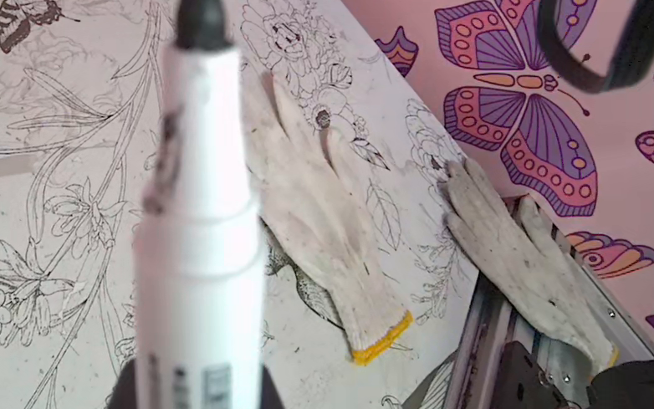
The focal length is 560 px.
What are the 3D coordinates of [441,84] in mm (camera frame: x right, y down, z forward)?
(129, -136, 702)

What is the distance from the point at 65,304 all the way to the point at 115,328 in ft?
0.103

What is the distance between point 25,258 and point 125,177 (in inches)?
3.24

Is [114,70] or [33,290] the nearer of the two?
[33,290]

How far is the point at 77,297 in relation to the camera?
0.990ft

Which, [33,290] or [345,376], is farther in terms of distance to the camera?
[345,376]

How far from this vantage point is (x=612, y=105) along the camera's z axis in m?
0.652

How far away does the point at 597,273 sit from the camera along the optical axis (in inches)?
30.00

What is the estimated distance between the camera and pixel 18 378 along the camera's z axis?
26.8cm

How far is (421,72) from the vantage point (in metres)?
0.703

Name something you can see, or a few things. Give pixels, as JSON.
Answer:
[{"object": "pen", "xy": [200, 209]}]

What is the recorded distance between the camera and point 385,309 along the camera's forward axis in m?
0.468

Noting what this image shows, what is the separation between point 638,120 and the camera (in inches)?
25.68

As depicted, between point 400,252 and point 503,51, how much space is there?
0.880 feet

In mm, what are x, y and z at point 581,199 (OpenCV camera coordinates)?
(270, -15, 721)

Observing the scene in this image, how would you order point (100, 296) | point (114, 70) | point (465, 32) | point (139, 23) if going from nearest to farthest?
1. point (100, 296)
2. point (114, 70)
3. point (139, 23)
4. point (465, 32)

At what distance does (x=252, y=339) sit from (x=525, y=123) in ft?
2.220

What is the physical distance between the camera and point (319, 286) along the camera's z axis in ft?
1.445
